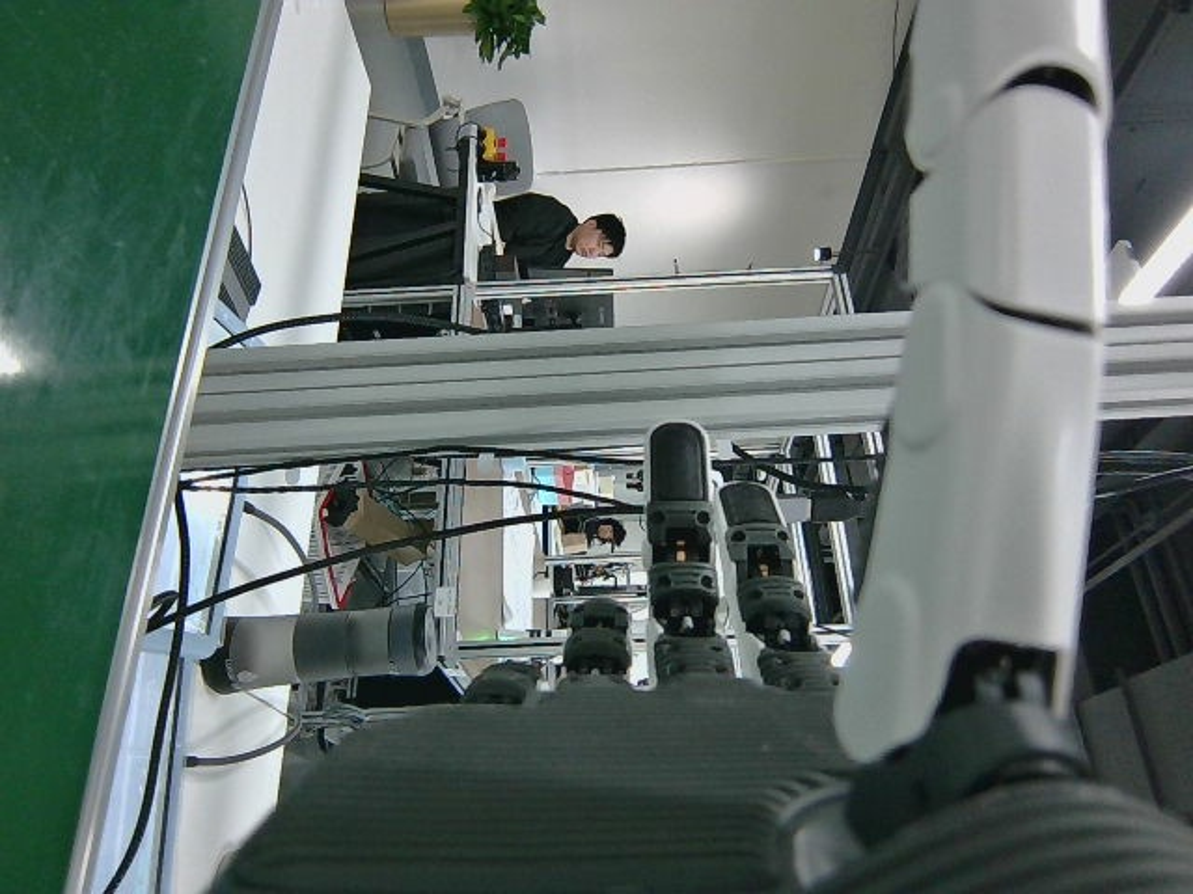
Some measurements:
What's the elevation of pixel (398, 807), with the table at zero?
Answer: 12.1 centimetres.
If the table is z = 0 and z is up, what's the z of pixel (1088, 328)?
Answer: 18.7 centimetres.
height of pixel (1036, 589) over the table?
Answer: 18.0 centimetres.
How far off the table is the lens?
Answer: 14.2 centimetres.
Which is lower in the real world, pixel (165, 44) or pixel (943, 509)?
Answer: Pixel (165, 44).
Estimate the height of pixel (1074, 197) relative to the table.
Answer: 18.9 centimetres.
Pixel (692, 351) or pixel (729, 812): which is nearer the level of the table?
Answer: Pixel (729, 812).
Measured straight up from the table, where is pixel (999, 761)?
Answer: 17.5 centimetres.
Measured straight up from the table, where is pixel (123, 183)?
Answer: 0.0 centimetres.
